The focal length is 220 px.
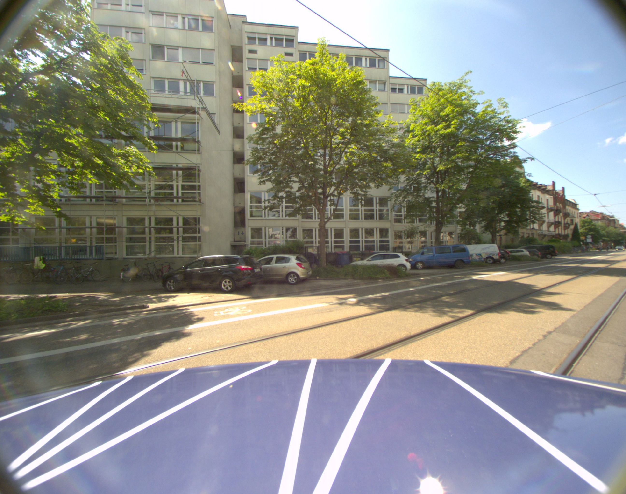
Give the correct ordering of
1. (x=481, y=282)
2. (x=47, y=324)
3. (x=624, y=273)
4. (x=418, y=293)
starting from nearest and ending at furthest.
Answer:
(x=47, y=324)
(x=418, y=293)
(x=481, y=282)
(x=624, y=273)

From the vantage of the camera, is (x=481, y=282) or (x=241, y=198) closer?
(x=481, y=282)

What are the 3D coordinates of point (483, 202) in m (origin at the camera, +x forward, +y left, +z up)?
(24.70, -19.03, 5.21)

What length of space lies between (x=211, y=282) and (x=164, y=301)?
5.42ft

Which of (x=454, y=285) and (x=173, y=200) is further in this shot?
(x=173, y=200)

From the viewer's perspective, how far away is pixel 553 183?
207 ft

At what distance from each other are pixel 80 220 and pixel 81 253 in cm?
255

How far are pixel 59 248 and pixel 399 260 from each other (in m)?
22.4

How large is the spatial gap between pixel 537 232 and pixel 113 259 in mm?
78442

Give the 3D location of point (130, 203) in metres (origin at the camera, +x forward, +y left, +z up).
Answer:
(15.37, 12.83, 3.20)

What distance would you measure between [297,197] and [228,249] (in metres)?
10.1

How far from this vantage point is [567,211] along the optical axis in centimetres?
7288

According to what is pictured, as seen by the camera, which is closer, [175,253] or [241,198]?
[175,253]

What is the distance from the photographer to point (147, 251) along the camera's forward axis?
15.2m

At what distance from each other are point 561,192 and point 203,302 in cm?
10490

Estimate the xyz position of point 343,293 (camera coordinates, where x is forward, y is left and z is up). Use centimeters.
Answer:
(857, -113, -174)

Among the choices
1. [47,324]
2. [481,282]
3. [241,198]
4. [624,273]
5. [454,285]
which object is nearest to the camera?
[47,324]

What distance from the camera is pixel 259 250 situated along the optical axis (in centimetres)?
2057

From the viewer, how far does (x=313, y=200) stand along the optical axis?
46.5 feet

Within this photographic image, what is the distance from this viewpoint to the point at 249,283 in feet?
28.3

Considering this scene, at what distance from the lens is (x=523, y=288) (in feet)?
29.4

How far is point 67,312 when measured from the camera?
248 inches

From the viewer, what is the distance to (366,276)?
38.9 feet
